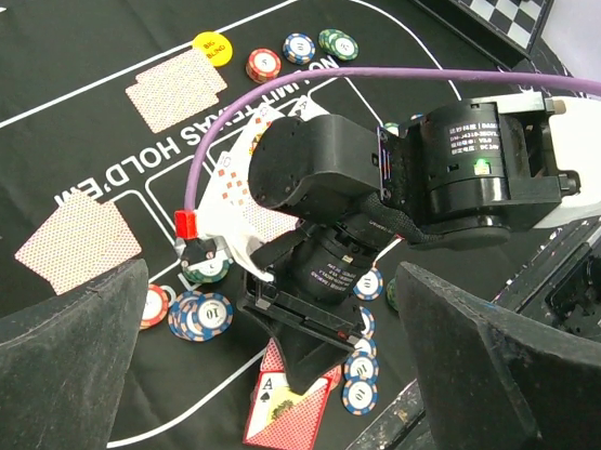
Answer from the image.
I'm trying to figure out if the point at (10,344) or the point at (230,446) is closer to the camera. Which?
The point at (10,344) is closer to the camera.

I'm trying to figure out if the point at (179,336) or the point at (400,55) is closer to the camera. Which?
The point at (179,336) is closer to the camera.

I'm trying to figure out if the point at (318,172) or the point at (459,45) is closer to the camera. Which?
The point at (318,172) is closer to the camera.

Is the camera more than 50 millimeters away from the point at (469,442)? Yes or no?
Yes

